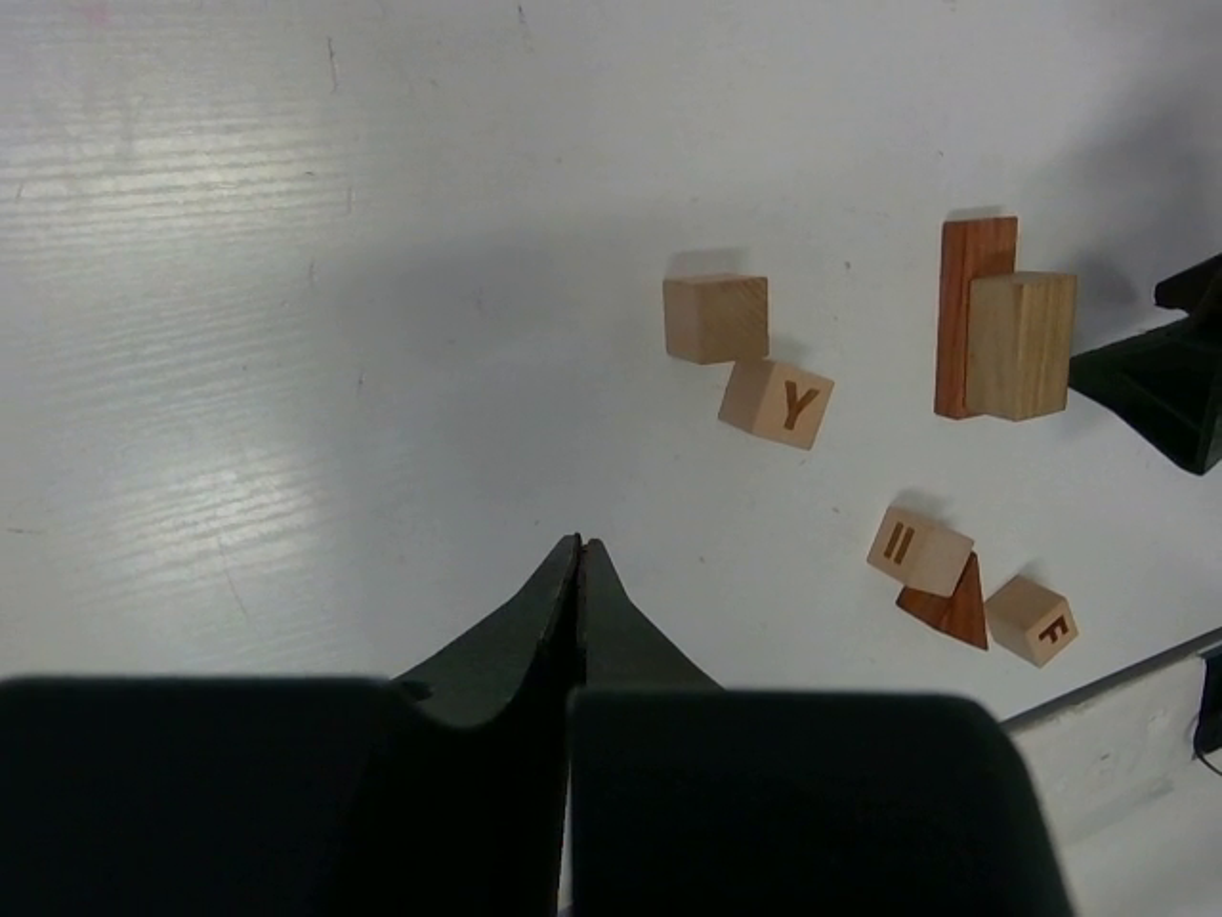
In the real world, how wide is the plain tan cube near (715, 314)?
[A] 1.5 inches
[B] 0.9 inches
[A] 1.5 inches
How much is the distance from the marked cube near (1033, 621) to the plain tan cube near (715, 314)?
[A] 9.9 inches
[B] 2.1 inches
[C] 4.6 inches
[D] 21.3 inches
[A] 9.9 inches
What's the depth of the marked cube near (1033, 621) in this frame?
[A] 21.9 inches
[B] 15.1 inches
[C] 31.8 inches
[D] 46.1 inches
[B] 15.1 inches
